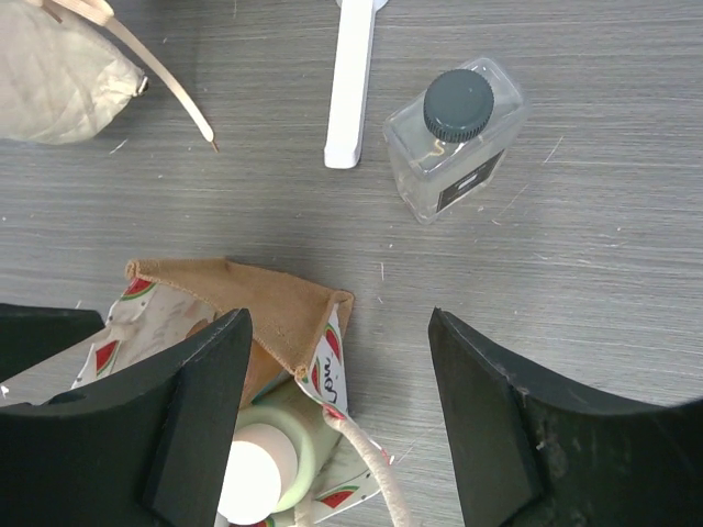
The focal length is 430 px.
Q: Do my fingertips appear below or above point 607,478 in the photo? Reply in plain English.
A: The fingertips appear above point 607,478 in the photo.
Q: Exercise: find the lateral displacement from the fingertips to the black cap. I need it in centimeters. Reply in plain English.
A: Something like 6.0 cm right.
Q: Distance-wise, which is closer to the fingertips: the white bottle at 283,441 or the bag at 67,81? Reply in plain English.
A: Pretty sure it's the white bottle.
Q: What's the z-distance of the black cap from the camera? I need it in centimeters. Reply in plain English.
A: I'd say 21.9 cm.
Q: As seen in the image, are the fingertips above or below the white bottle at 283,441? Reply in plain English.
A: In the image, the fingertips are above the white bottle at 283,441.
